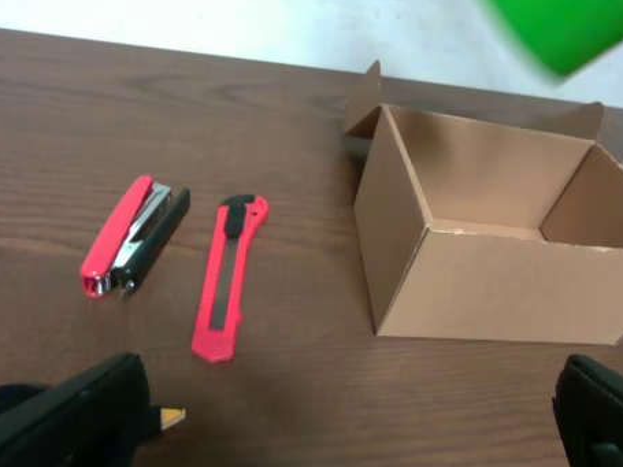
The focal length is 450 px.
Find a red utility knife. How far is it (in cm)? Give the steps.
Location: (243, 210)
Edge pixels: (206, 272), (243, 281)
Span in the image = sqrt((243 - 206)**2 + (281 - 272)**2) = 38 px
True span ~ 2.6 cm
Depth = focal length * true span / span in the image = 450 * 2.6 / 38 = 30.8 cm
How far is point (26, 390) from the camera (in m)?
0.20
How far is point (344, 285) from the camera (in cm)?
31.7
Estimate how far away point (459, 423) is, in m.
0.26
